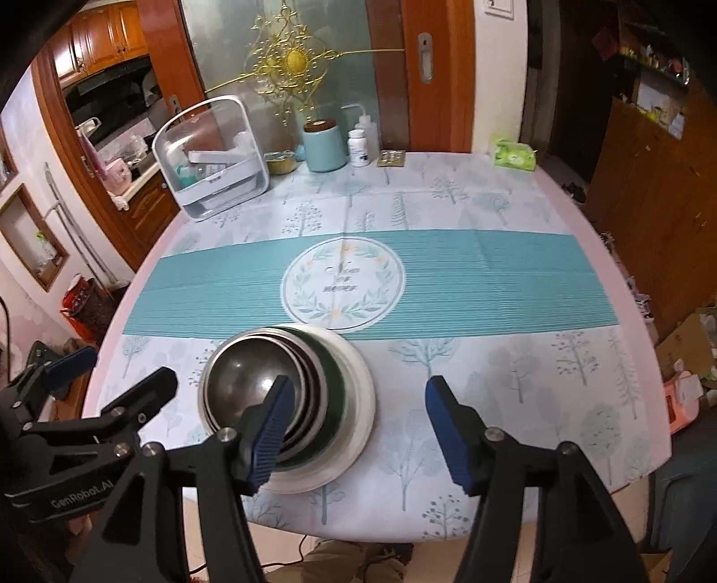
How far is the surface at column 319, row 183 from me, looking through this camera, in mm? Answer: 637 mm.
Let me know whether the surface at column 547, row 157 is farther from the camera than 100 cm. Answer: Yes.
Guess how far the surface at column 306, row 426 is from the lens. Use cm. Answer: 24.4 cm.
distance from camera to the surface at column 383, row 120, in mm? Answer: 677 mm.
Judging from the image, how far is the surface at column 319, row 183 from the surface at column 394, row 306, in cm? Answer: 42.3 cm.
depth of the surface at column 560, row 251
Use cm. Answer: 42.3 cm.
